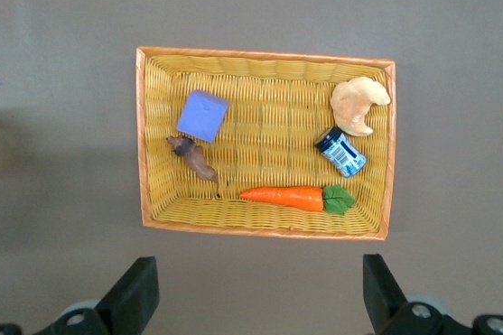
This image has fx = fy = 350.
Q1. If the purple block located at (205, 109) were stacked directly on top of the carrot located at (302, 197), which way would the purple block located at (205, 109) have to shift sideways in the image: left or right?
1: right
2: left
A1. 1

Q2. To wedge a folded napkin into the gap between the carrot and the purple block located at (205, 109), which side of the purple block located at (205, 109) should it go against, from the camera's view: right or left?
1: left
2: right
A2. 2

